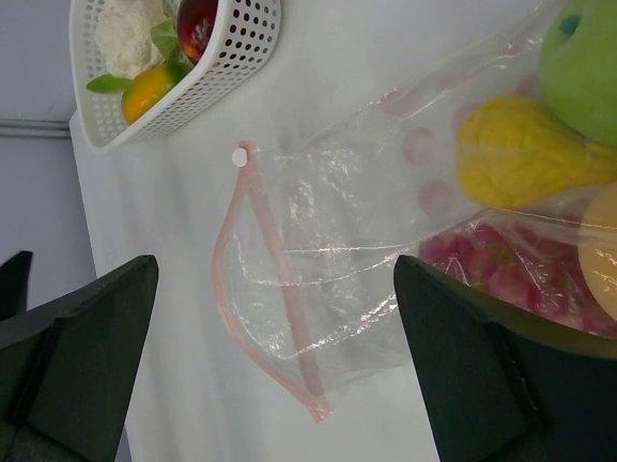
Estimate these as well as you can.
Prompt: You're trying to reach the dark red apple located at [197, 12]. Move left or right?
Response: left

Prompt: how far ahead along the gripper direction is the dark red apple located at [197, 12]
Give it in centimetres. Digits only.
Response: 28.6

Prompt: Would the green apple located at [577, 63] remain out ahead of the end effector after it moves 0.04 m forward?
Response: Yes.

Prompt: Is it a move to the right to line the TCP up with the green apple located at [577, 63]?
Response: Yes.

